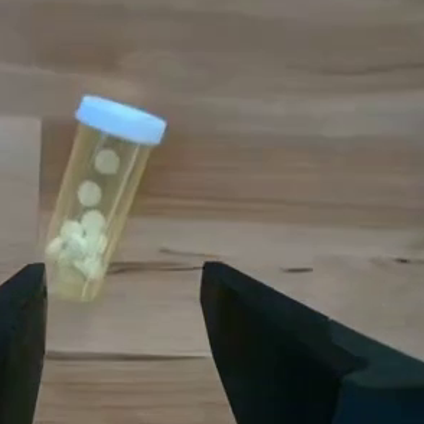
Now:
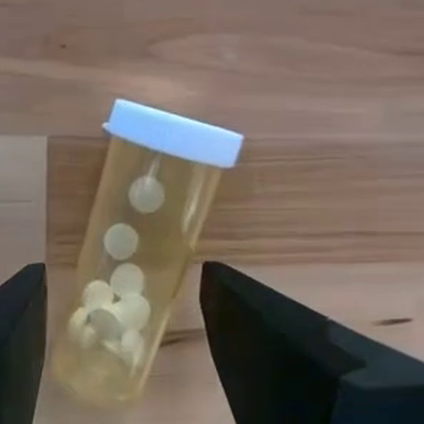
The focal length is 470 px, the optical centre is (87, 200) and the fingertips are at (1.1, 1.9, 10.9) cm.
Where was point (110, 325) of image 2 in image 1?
[78, 250]
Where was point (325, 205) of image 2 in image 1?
[239, 177]
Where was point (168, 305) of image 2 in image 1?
[117, 237]
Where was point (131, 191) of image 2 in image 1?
[97, 159]
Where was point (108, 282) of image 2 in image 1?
[79, 222]
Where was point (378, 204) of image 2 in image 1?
[282, 179]
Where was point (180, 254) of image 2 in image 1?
[128, 204]
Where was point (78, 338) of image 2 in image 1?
[56, 258]
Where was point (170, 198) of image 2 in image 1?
[122, 165]
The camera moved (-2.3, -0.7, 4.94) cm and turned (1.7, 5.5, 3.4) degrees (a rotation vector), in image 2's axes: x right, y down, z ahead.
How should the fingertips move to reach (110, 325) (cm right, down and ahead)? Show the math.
Match in image 1: (78, 250)
Lens distortion: small
Corrected for the turn = (78, 250) rotated by (-1.7, -5.5, -3.4) degrees = (36, 266)
Parallax in x = 36 − 110 = -74 px
Pixels from centre = 36 − 87 = -51 px
Depth = (focal length × move right − pixels from centre × move ahead) / parallax = (470 × (-2.3) − (-51) × 4.94) / (-74) = (-1081 − (-251.94)) / (-74) = -829.06 / (-74) = 11.2 cm
Right of the camera = (x − centre x) × depth / focal length = (110 − 87) × 11.2 / 470 = 0.5 cm
Down from the camera = (y − centre y) × depth / focal length = (325 − 200) × 11.2 / 470 = 3.0 cm
From the fingertips = (right, down, depth) − fingertips = (0.5, 3.0, 11.2) − (1.1, 1.9, 10.9) = (-0.6, 1.1, 0.3) cm
Would the fingertips close on that exact spot? maybe
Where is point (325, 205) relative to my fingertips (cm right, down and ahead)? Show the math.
Match in image 1: (239, 177)
Lens distortion: small
Corrected for the turn = (239, 177) rotated by (-1.7, -5.5, -3.4) degrees = (189, 184)
Parallax in x = 189 − 325 = -136 px
Pixels from centre = 189 − 87 = 102 px
Depth = (focal length × move right − pixels from centre × move ahead) / parallax = (470 × (-2.3) − 102 × 4.94) / (-136) = (-1081 − 503.88) / (-136) = -1584.88 / (-136) = 11.7 cm
Right of the camera = (x − centre x) × depth / focal length = (325 − 87) × 11.7 / 470 = 5.9 cm
Down from the camera = (y − centre y) × depth / focal length = (205 − 200) × 11.7 / 470 = 0.1 cm
From the fingertips = (right, down, depth) − fingertips = (5.9, 0.1, 11.7) − (1.1, 1.9, 10.9) = (4.8, -1.8, 0.8) cm
Would the fingertips close on that exact spot? maybe
